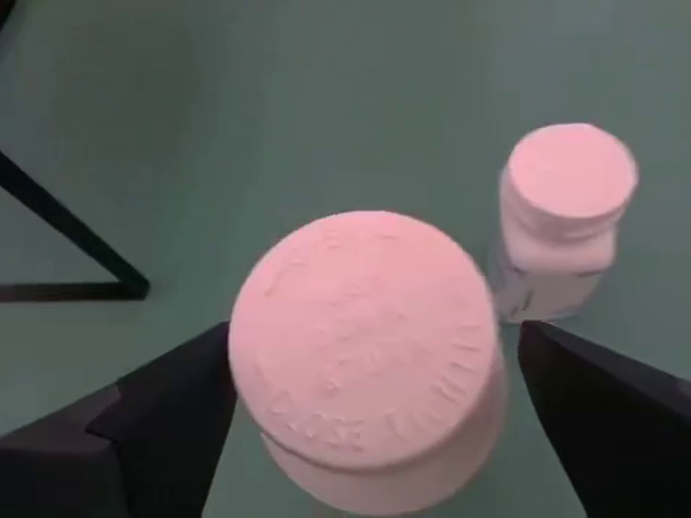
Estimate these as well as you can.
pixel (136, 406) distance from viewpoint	6.6 centimeters
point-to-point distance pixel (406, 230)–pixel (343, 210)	17.2 centimeters
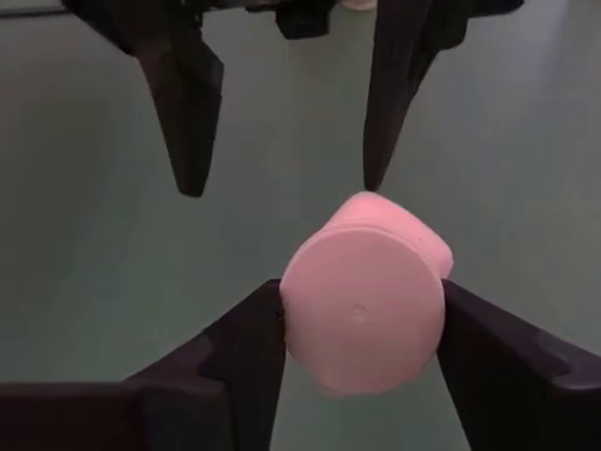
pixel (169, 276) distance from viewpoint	23.1 centimeters
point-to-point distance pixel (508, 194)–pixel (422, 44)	12.6 centimeters
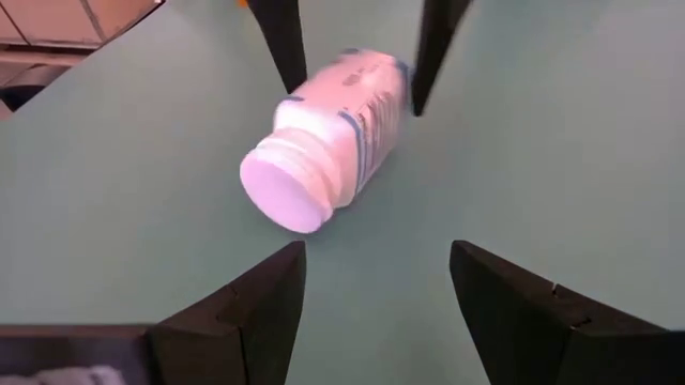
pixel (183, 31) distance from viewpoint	27.4 centimeters
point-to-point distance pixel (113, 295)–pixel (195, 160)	7.4 centimeters
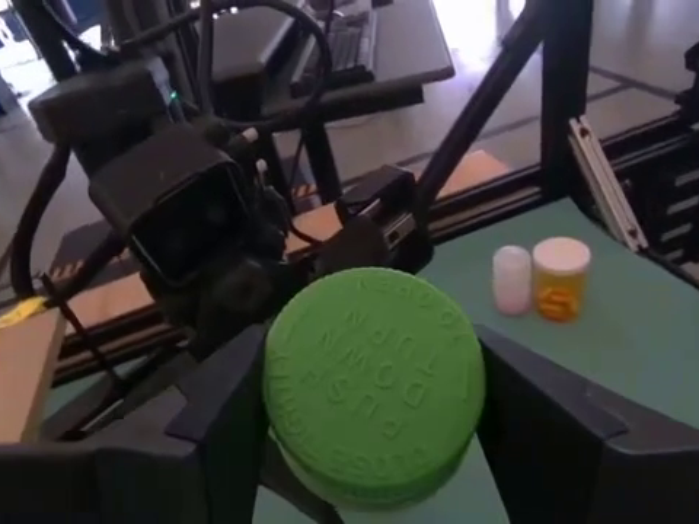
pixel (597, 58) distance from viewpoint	301.1 centimeters
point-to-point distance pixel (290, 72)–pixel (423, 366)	95.0 centimeters
